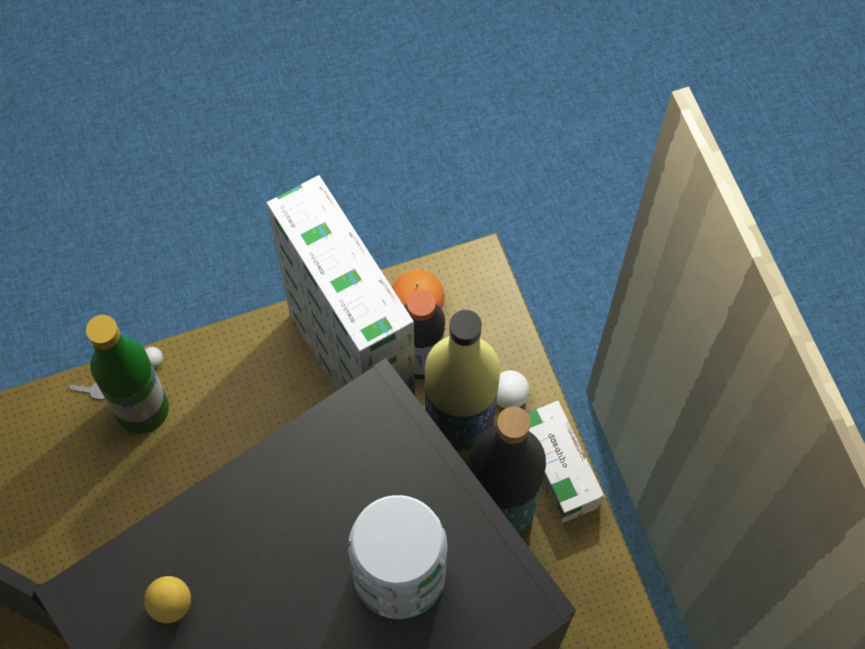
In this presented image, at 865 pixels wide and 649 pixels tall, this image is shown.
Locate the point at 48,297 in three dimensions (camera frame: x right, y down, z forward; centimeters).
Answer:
(-65.3, -4.7, 253.8)

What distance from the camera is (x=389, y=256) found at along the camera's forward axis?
8.435 feet

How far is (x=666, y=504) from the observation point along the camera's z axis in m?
2.21

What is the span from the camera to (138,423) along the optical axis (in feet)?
5.36

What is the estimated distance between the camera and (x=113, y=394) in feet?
5.08

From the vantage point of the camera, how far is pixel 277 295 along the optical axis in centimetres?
254.1

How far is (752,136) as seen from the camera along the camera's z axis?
2667mm

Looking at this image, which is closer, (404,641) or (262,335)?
(404,641)

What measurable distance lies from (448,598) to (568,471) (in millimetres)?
332

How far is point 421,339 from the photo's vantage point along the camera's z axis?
1.59m

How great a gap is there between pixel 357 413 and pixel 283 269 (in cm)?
26.9

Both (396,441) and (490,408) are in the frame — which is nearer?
(396,441)

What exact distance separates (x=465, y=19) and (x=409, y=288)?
121.2 centimetres

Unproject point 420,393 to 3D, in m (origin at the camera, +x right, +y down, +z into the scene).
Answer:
(-0.014, 0.078, 1.684)

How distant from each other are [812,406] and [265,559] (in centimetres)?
58.0

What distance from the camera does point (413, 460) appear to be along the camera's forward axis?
53.50 inches

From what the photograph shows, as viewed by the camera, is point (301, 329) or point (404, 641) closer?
point (404, 641)
